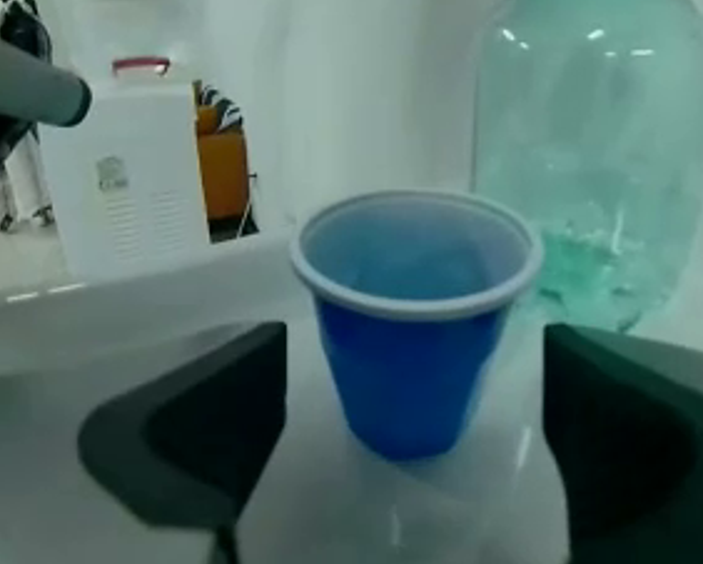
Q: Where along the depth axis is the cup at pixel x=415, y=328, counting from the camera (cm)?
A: 9.0cm, roughly.
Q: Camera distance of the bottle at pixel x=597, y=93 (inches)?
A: It's about 4.6in away.
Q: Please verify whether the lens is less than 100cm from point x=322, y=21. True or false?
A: true
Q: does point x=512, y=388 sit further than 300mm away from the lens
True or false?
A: false
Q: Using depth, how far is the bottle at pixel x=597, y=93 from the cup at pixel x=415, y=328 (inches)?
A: Best guess: 4.7in.
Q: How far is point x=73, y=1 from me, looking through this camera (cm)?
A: I'd say 46.9cm.
